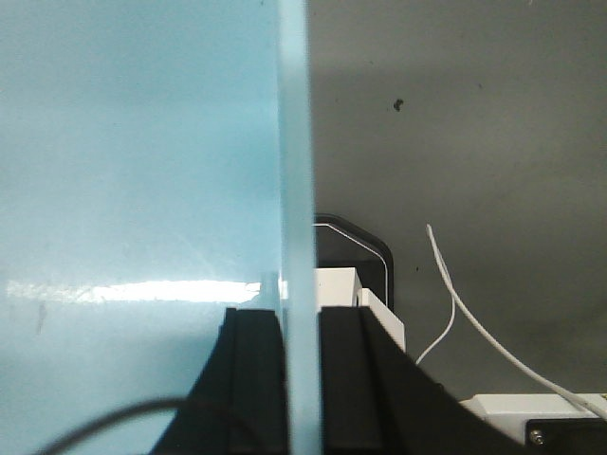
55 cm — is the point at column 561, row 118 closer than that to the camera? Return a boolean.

false

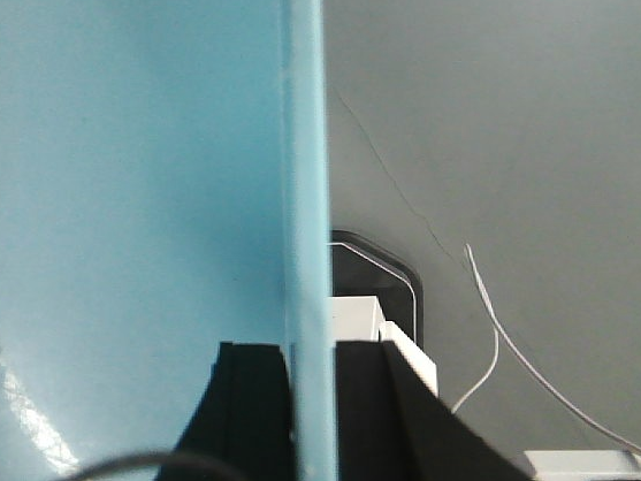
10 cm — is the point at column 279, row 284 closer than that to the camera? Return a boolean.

false

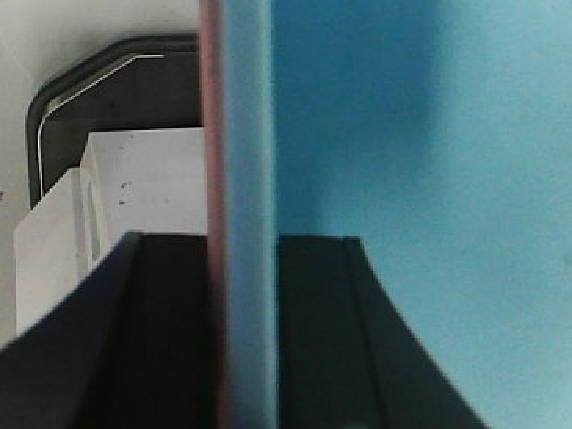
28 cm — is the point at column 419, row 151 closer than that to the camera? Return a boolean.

true

